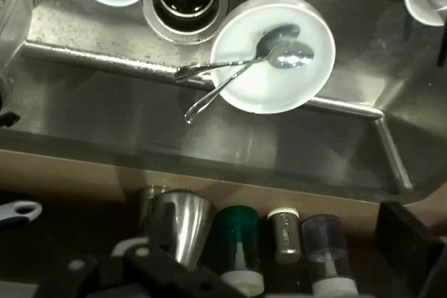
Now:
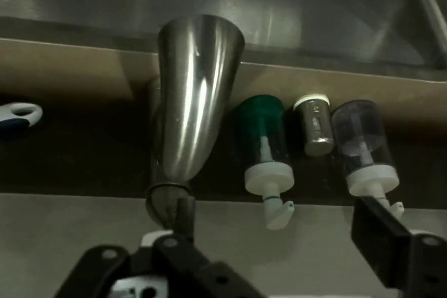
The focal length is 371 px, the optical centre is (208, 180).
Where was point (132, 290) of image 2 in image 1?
on the gripper
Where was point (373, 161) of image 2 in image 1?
[336, 272]
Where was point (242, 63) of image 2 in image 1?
[222, 181]
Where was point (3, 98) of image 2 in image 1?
[9, 196]
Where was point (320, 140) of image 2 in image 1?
[288, 251]
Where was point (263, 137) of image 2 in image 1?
[239, 243]
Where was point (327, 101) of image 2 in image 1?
[296, 214]
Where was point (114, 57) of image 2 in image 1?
[112, 171]
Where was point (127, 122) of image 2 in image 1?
[117, 219]
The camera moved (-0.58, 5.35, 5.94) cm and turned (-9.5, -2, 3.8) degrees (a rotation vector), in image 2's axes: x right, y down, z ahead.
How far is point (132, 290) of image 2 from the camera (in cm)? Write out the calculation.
Same point in image 1: it moves with the camera, so can't triangulate
Estimated depth ≈ 11.3 cm
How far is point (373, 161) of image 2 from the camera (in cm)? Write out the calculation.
Same point in image 1: (336, 272)
Lens distortion: small
Corrected for the turn = (336, 272) rotated by (9.5, 2, -3.8) degrees = (351, 201)
Parallax in y = 201 − 161 = 40 px
Pixels from centre = 201 − 180 = 21 px
Depth = (focal length × move down − pixels from centre × move ahead) / parallax = (371 × 5.35 − 21 × 5.94) / 40 = (1984.85 − 124.74) / 40 = 1860.11 / 40 = 46.5 cm
